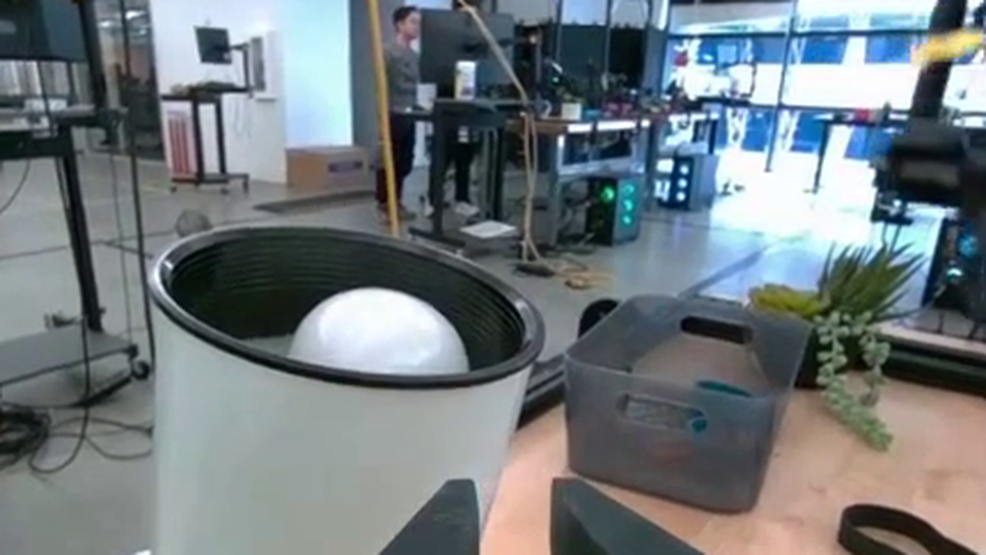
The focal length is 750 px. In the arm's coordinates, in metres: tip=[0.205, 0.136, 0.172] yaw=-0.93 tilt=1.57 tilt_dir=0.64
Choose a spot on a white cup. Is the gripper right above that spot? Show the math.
White cup: pixel (331, 448)
Spot straight below the gripper: below the image
Gap right in the image ≈ -0.035 m
Gap up in the image ≈ 0.056 m
Image right, in the arm's axes = (cos(yaw), sin(yaw)) = (cos(-0.93), sin(-0.93)) = (0.598, -0.802)
Image up, in the arm's axes = (-sin(yaw), cos(yaw)) = (0.802, 0.598)
Move = gap right × image right + gap up × image up = -0.035 × (0.598, -0.802) + 0.056 × (0.802, 0.598) = (0.024, 0.062) m
New position = tip + move = (0.205, 0.136) + (0.024, 0.062) = (0.229, 0.198) m
Length of the move = √(0.024² + 0.062²) = 0.066 m
Lined up (within 0.02 m)? 0.066 ≥ 0.02, so no
